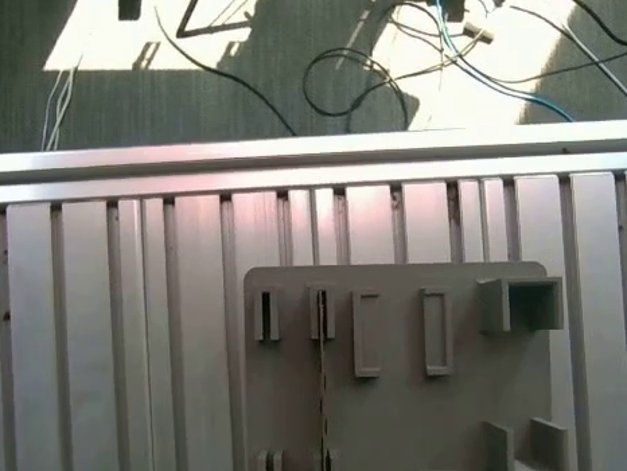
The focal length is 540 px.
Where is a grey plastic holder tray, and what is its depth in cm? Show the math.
Pixel: (436, 349)
Edge pixels: (245, 417), (549, 411)
Apparent size = sqrt((549 - 245)^2 + (417 - 411)^2) = 304 px
Real size: about 20.6 cm
Distance from the camera = focal length * real size / apparent size = 540 * 20.6 / 304 = 36.6 cm
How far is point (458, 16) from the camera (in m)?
1.223
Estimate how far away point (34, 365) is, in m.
0.369
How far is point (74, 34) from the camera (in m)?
1.231
